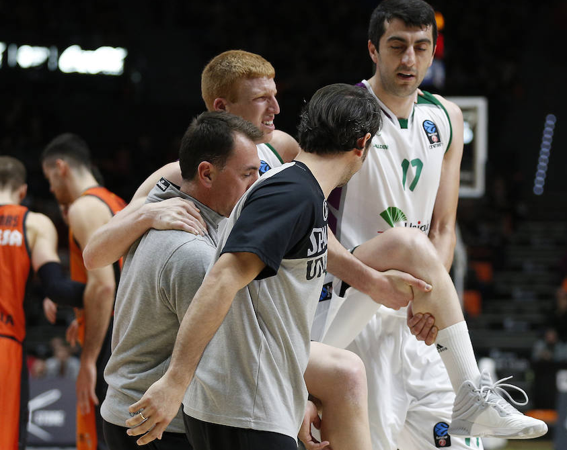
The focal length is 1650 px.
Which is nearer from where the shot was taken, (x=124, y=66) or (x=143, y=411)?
(x=143, y=411)

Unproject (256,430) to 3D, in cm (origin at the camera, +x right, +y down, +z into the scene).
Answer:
(-8, 64, 512)

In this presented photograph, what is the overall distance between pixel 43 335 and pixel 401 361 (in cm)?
2038

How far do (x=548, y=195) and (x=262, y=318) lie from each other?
33545 millimetres

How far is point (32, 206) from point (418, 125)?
2326cm

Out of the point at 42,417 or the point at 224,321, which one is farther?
the point at 42,417

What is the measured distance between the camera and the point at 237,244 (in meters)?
4.87

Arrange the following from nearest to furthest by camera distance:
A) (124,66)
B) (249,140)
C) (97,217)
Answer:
1. (249,140)
2. (97,217)
3. (124,66)

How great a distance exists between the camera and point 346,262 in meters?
7.15

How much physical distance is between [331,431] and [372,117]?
1.22m

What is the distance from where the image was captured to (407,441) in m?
8.07

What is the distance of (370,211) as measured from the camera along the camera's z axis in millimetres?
7923

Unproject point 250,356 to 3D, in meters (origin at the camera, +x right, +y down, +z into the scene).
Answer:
(-0.10, 0.41, 5.15)

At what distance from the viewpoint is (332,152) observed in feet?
18.8

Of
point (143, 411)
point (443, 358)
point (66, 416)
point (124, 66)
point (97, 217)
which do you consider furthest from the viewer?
point (124, 66)

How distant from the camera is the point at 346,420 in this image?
614cm

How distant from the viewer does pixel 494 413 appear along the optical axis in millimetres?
6590

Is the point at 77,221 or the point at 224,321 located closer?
the point at 224,321

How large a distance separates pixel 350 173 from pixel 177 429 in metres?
1.21

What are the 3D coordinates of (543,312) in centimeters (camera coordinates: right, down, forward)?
(473, 160, 3011)

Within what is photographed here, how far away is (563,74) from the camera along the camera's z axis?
1506 inches

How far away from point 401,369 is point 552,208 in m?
30.0

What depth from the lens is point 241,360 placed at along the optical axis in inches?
203
